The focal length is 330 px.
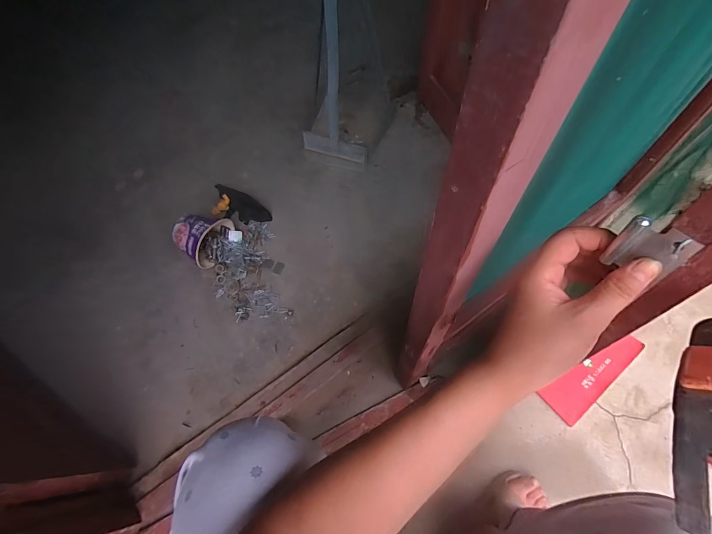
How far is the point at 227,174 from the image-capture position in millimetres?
1124

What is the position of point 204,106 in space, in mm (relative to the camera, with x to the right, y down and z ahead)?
(-578, -612, 1276)

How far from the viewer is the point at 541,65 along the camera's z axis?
0.460ft

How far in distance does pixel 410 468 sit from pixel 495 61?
267mm

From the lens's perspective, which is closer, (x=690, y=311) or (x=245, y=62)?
(x=690, y=311)

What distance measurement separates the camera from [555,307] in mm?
235

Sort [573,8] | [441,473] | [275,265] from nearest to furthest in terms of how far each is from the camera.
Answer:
[573,8] → [441,473] → [275,265]

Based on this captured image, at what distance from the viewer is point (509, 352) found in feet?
0.814

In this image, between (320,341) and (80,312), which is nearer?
(320,341)

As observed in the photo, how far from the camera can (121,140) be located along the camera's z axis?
1086mm

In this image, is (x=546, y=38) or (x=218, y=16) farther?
(x=218, y=16)

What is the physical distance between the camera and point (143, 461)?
761mm

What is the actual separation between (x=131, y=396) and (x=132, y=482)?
0.343 m

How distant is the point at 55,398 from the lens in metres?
0.920

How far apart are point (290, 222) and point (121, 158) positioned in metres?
0.582

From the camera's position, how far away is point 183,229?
0.881 metres

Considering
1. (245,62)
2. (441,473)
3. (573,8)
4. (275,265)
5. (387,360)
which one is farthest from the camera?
(245,62)

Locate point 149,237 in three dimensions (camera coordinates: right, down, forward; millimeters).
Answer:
(-663, -95, 1073)

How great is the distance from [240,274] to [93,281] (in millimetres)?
503

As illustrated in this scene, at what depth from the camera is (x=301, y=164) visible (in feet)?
3.695

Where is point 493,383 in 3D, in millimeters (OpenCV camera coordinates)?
(102, 87, 249)

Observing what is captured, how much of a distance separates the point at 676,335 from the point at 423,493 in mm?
999

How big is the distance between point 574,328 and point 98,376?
124.2 centimetres
